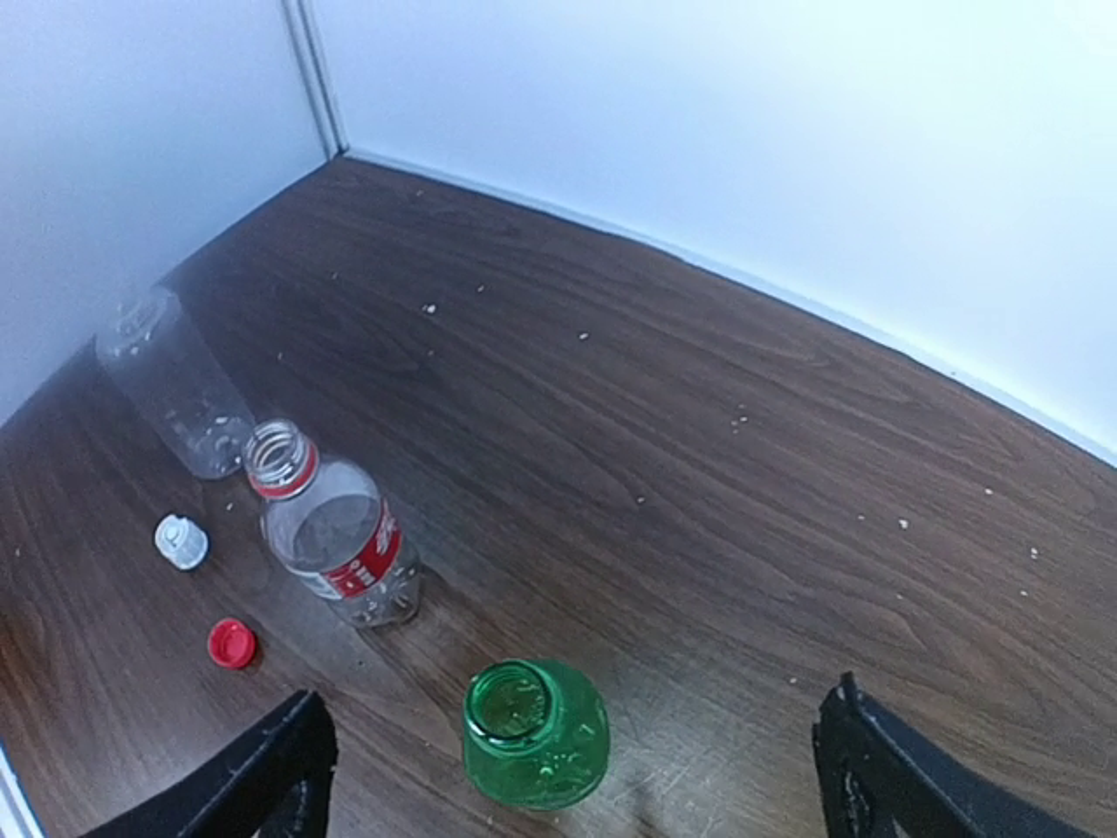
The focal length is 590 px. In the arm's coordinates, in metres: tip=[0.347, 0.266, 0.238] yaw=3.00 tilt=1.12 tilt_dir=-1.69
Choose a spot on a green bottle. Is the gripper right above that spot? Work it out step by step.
Green bottle: at (534, 734)
Where the gripper would land: (598, 801)
Offset right in the image: about -0.016 m
Offset up in the image: about 0.013 m
Image right, in the arm's axes = (cos(yaw), sin(yaw)) = (cos(3.00), sin(3.00)) = (-0.990, 0.141)
Image up, in the arm's axes = (-sin(yaw), cos(yaw)) = (-0.141, -0.990)
Move = offset right * image right + offset up * image up = -0.016 * (-0.990, 0.141) + 0.013 * (-0.141, -0.990) = (0.014, -0.015) m
New position = tip + move = (0.347, 0.266) + (0.014, -0.015) = (0.361, 0.251) m
Distance to move = sqrt(0.014^2 + (-0.015)^2) = 0.021 m
Lined up (within 0.02 m)? 0.021 >= 0.02, so no
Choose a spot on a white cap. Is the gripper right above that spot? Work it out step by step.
White cap: at (178, 542)
Where the gripper would land: (598, 801)
Offset right in the image: about -0.281 m
Offset up in the image: about 0.140 m
Image right, in the arm's axes = (cos(yaw), sin(yaw)) = (cos(3.00), sin(3.00)) = (-0.990, 0.141)
Image up, in the arm's axes = (-sin(yaw), cos(yaw)) = (-0.141, -0.990)
Move = offset right * image right + offset up * image up = -0.281 * (-0.990, 0.141) + 0.140 * (-0.141, -0.990) = (0.258, -0.178) m
New position = tip + move = (0.347, 0.266) + (0.258, -0.178) = (0.605, 0.088) m
Distance to move = sqrt(0.258^2 + (-0.178)^2) = 0.313 m
Lined up (within 0.02 m)? 0.313 >= 0.02, so no
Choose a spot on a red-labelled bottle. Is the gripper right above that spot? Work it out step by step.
Red-labelled bottle: at (332, 542)
Where the gripper would land: (598, 801)
Offset right in the image: about -0.112 m
Offset up in the image: about 0.099 m
Image right, in the arm's axes = (cos(yaw), sin(yaw)) = (cos(3.00), sin(3.00)) = (-0.990, 0.141)
Image up, in the arm's axes = (-sin(yaw), cos(yaw)) = (-0.141, -0.990)
Move = offset right * image right + offset up * image up = -0.112 * (-0.990, 0.141) + 0.099 * (-0.141, -0.990) = (0.097, -0.114) m
New position = tip + move = (0.347, 0.266) + (0.097, -0.114) = (0.444, 0.152) m
Distance to move = sqrt(0.097^2 + (-0.114)^2) = 0.150 m
Lined up (within 0.02 m)? 0.150 >= 0.02, so no
